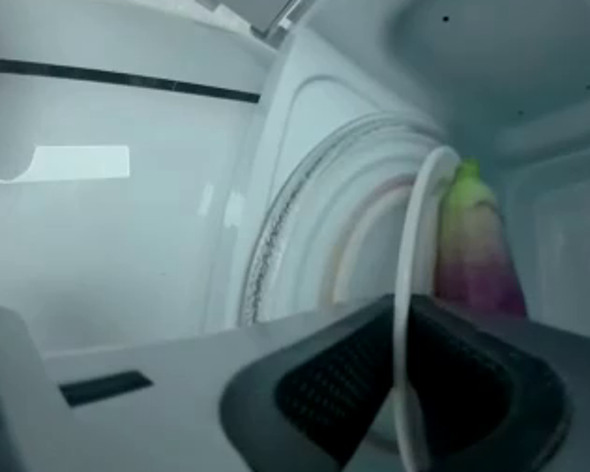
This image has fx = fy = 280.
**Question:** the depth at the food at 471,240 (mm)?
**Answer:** 115 millimetres

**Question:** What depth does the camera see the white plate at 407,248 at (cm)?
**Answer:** 11.2 centimetres

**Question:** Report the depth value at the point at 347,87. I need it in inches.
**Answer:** 5.6 inches

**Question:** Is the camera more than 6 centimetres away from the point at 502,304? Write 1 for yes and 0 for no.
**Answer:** 1

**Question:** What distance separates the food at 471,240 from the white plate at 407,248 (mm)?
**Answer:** 34 millimetres

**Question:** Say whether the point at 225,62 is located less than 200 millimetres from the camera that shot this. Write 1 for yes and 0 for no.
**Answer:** 1

